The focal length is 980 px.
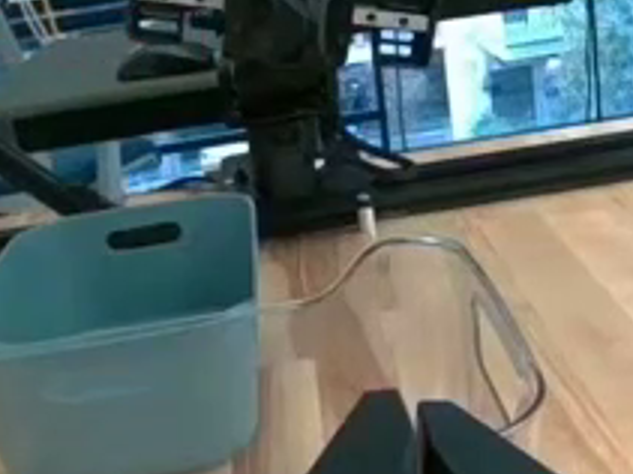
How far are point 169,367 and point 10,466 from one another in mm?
98

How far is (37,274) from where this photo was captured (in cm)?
57.7

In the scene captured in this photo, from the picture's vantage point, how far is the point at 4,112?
45.69 inches

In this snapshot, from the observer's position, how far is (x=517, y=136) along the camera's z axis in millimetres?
901

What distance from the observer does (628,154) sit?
784mm

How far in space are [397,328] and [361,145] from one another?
0.260 meters

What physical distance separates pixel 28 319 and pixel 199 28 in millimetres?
197

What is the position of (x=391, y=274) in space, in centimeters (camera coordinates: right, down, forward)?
(5.1, 2.6, 65.3)

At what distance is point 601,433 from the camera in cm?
43.3

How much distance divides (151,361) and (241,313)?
4.4 cm

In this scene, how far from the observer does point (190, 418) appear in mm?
439

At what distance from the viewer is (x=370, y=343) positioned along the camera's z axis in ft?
1.833

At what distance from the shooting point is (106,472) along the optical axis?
0.450m

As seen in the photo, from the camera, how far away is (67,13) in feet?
10.948

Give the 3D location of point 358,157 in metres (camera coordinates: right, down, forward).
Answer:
(0.034, -0.063, 0.777)

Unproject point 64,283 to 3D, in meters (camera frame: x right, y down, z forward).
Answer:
(-0.153, 0.029, 0.594)
